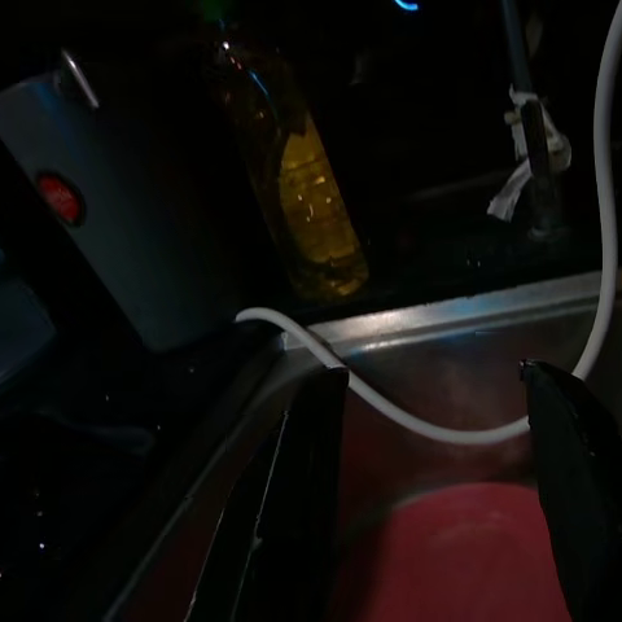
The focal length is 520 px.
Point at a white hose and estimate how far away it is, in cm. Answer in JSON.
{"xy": [460, 437], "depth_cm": 40.9}
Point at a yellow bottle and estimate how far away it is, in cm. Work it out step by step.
Location: (258, 93)
Edge pixels: (237, 41), (340, 296)
Span in pixels = √((340 − 237)² + (296 − 41)²) = 275 px
Physical span ≈ 22.0 cm
Depth = focal length × physical span ÷ span in pixels = 520 × 22.0 ÷ 275 = 41.6 cm
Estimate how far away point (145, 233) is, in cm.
42.9
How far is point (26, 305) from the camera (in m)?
0.571
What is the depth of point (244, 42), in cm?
40.0
